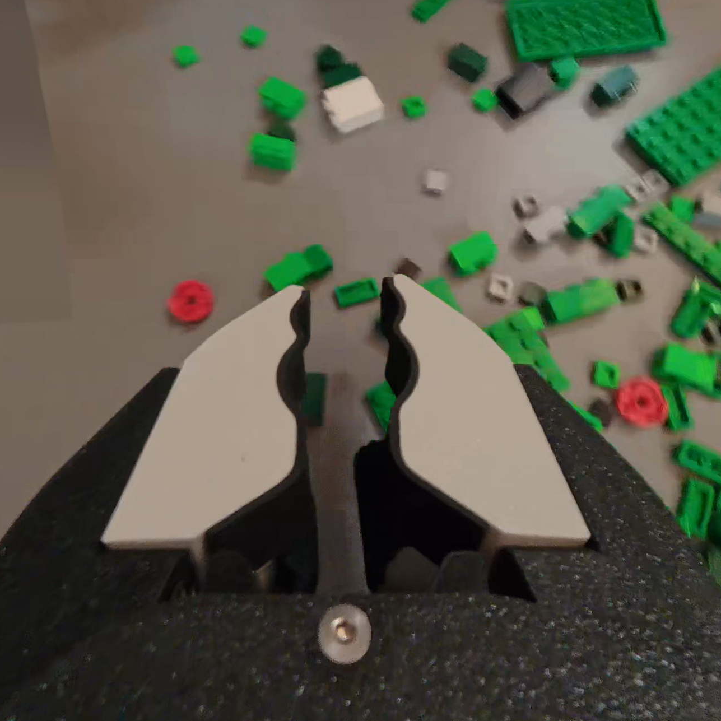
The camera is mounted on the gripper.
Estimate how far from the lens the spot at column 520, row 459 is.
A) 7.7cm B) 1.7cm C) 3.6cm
A) 7.7cm
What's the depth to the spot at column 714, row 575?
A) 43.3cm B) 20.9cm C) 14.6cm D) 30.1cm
C) 14.6cm
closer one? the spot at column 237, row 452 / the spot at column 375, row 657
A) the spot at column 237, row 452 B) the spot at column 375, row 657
B) the spot at column 375, row 657
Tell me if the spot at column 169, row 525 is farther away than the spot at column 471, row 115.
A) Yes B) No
B) No
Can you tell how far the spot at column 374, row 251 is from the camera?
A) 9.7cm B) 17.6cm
B) 17.6cm
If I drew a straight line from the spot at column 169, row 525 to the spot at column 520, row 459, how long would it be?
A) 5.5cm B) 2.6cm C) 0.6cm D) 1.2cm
A) 5.5cm
